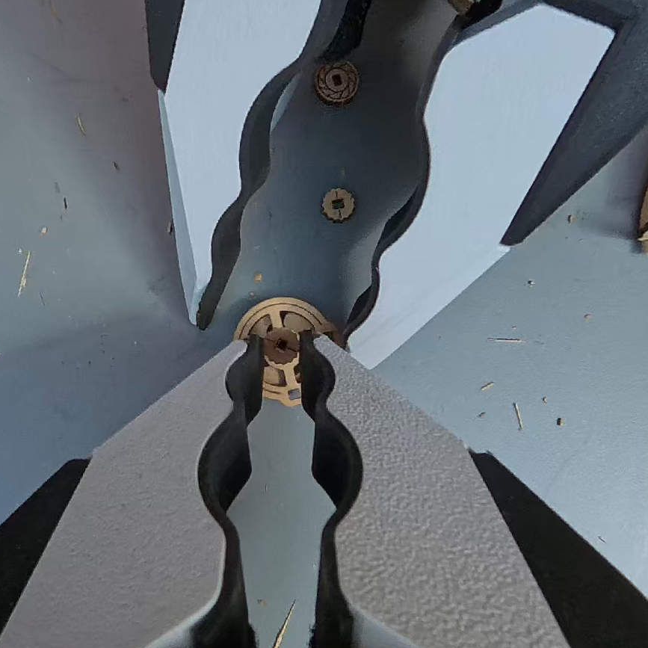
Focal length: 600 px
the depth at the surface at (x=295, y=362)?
Roughly 16.8cm.
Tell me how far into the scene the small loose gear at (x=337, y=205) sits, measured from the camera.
It's roughly 18.3cm from the lens.
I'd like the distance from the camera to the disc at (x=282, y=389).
Somewhere near 17.0cm.
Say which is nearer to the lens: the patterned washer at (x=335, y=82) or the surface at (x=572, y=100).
The surface at (x=572, y=100) is closer to the camera.
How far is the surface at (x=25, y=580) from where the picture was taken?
It's about 7.0cm away.
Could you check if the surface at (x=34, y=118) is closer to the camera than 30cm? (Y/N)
Y
